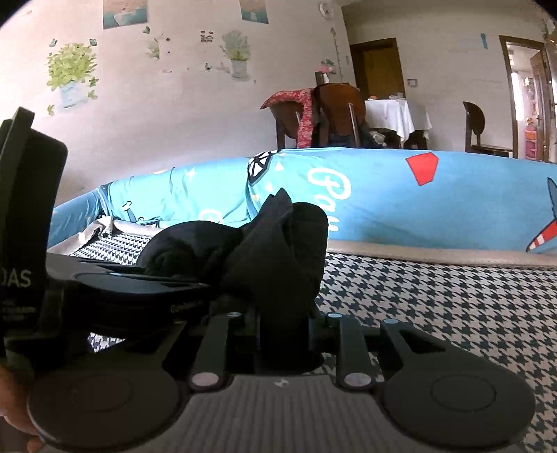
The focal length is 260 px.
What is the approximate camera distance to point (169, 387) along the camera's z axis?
51mm

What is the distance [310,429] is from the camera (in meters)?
0.042

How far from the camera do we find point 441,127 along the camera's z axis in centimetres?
298.2

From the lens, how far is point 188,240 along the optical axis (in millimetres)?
230

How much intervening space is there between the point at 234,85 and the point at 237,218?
1569 mm

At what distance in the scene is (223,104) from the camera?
64.30 inches

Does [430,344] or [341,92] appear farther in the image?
[341,92]

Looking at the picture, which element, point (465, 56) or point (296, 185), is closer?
point (296, 185)

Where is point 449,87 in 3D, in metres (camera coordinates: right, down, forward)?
(2.434, -2.215, 2.644)

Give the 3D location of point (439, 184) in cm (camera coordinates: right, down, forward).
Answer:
(26.9, -9.8, 37.3)

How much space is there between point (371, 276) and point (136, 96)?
1.584m

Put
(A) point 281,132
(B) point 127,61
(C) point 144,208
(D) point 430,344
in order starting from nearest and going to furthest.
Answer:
(D) point 430,344 < (C) point 144,208 < (B) point 127,61 < (A) point 281,132

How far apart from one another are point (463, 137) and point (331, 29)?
7.605 feet

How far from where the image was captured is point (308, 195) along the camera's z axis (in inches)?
19.17

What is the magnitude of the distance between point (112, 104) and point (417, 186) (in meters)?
1.554

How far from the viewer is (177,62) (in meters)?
1.302

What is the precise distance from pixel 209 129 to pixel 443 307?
1717 mm

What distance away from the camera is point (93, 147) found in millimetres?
1091

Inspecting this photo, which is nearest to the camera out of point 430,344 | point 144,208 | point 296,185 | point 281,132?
point 430,344

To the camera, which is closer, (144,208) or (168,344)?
(168,344)

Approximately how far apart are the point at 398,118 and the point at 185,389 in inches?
77.07

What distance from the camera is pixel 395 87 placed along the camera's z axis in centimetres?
323.6

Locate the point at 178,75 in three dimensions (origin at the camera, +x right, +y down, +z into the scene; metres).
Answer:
(-0.665, -1.082, 1.341)
